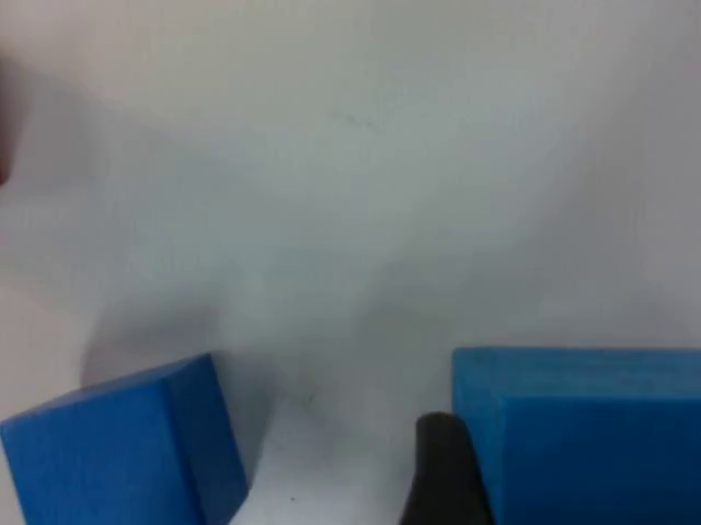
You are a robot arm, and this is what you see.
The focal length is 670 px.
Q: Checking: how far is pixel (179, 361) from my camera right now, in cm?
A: 13.5 cm
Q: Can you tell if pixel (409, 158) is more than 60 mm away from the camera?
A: Yes
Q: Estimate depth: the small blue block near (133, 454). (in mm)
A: 108 mm
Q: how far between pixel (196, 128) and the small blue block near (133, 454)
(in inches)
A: 2.6 in
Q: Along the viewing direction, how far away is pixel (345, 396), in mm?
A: 136 mm
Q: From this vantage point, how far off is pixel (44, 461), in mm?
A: 108 mm
